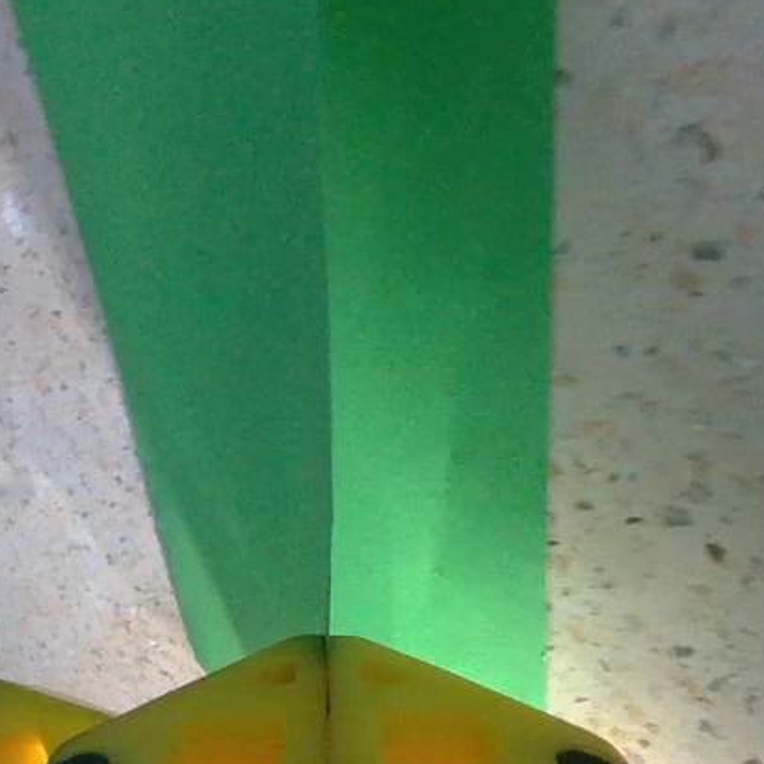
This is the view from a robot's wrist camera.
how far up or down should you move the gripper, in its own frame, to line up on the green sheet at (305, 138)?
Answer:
up: 6.2 cm
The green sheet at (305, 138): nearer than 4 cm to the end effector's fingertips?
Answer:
nope
